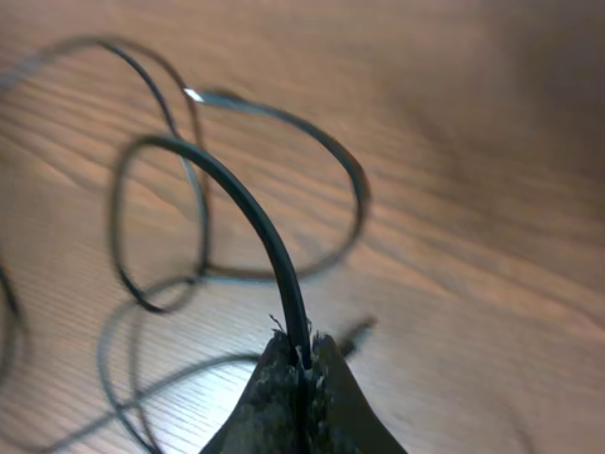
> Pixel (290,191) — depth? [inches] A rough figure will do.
11 in.
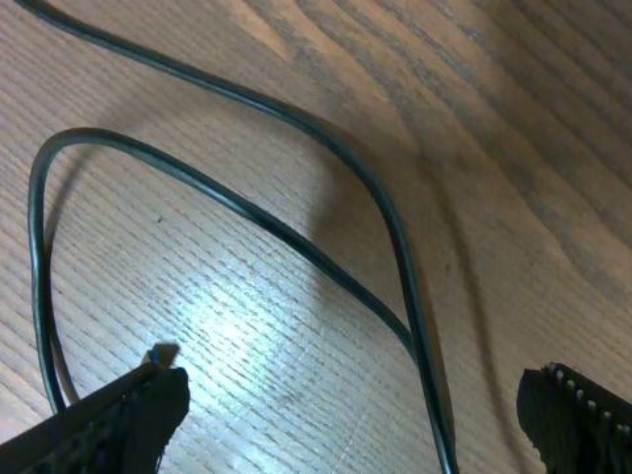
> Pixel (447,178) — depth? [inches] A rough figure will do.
6 in.
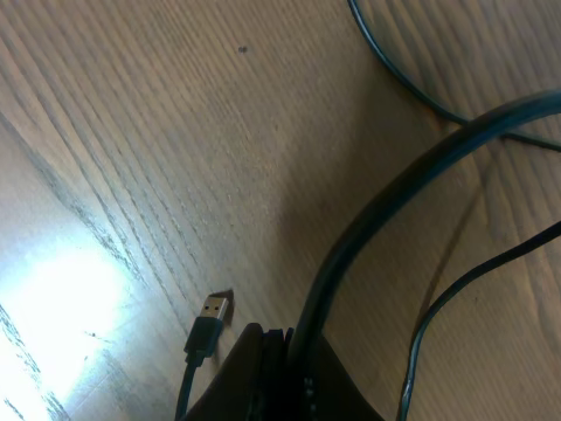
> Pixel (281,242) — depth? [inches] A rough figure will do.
8 in.
